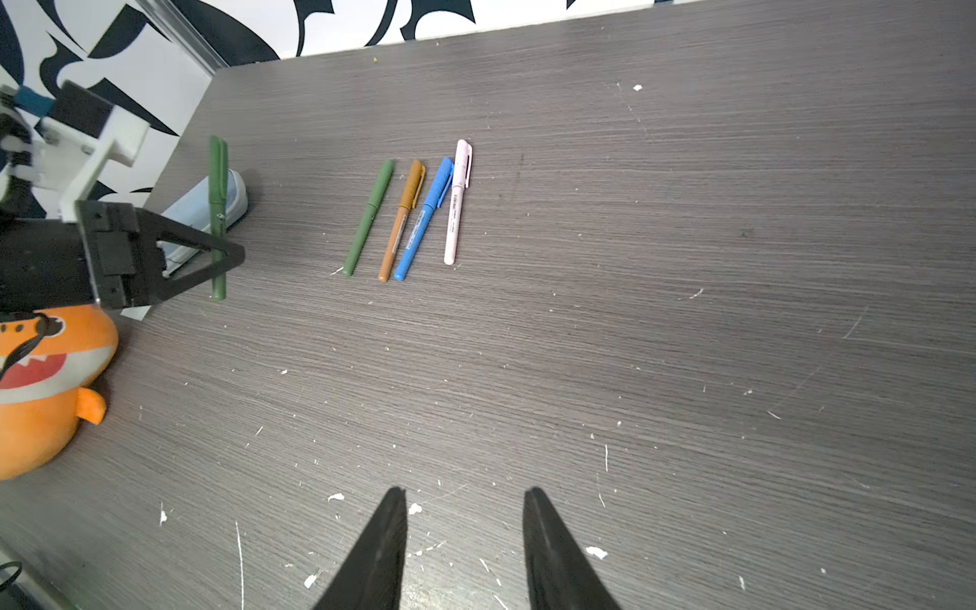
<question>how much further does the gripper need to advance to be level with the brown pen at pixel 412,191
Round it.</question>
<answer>around 33 cm</answer>
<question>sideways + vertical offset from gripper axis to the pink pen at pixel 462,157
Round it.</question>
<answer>left by 1 cm and up by 6 cm</answer>
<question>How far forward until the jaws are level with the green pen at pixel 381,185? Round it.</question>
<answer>around 35 cm</answer>
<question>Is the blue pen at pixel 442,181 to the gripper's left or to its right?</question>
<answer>left</answer>
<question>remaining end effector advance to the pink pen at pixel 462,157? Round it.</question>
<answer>around 34 cm</answer>
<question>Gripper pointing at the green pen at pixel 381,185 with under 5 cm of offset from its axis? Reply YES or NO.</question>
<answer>NO</answer>
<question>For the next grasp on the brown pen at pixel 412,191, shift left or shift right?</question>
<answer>left</answer>
